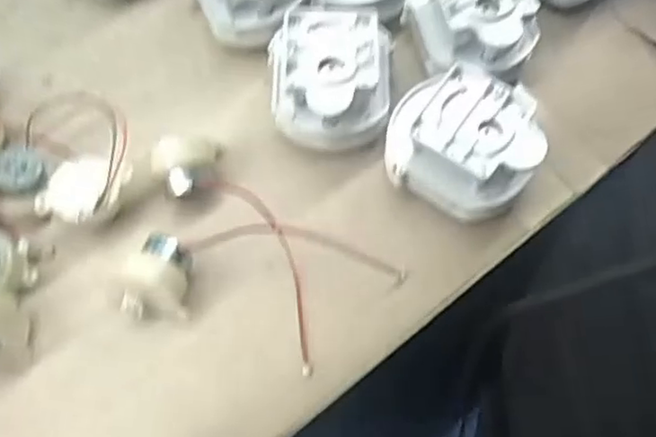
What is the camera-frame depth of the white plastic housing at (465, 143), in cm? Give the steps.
Edges: (384, 143), (548, 143)
Real size parallel to the image plane ≈ 7.9 cm
Apparent size = 548 − 384 = 164 px
Focal length ≈ 650 px
Distance from the camera = focal length × real size / apparent size = 650 × 7.9 / 164 = 31.3 cm
